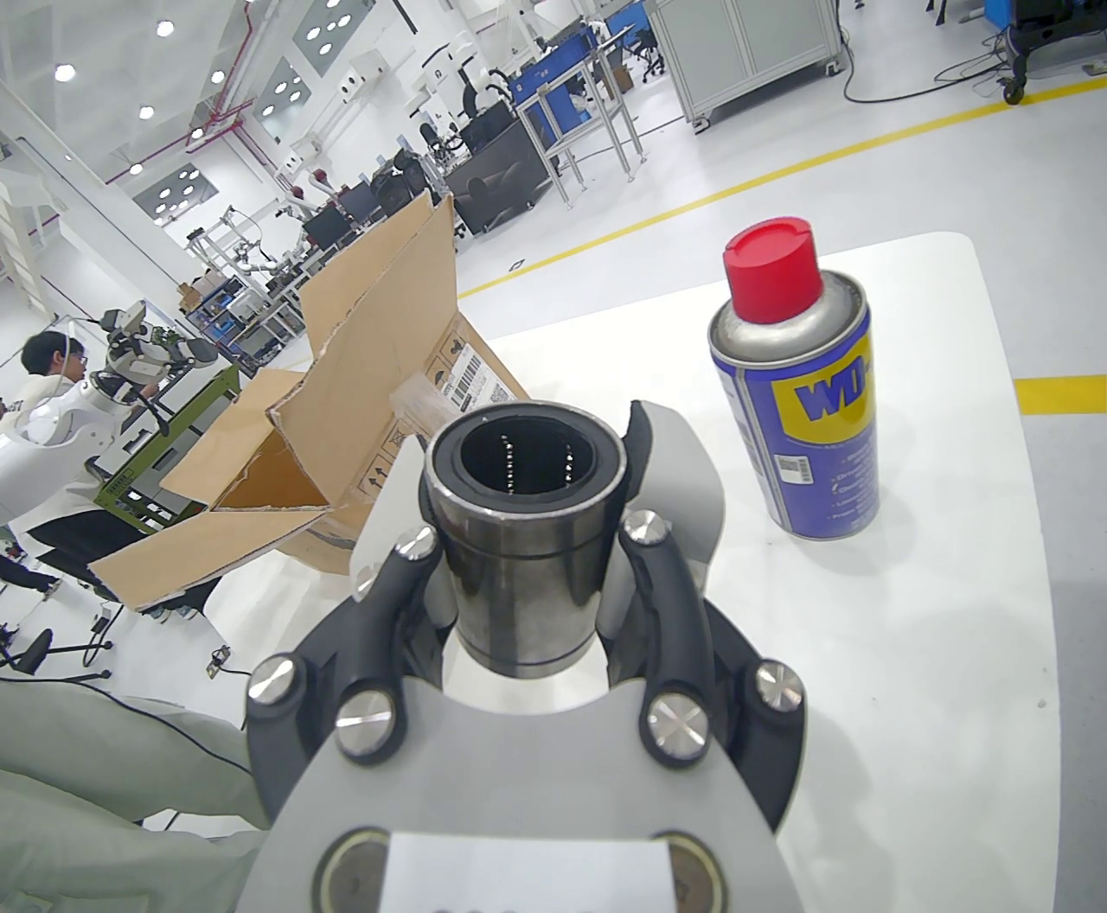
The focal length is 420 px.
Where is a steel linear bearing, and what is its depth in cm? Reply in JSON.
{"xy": [523, 552], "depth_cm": 9.1}
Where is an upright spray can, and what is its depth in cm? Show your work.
Pixel: (800, 407)
Edge pixels: (720, 384), (874, 375)
Size in the image = √((874 - 720)² + (384 - 375)²) = 154 px
Real size ≈ 6.4 cm
Depth = focal length · real size / size in the image = 420 · 6.4 / 154 = 17.5 cm
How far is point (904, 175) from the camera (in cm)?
139.5
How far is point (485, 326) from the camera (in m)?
2.732
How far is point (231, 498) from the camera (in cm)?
49.3
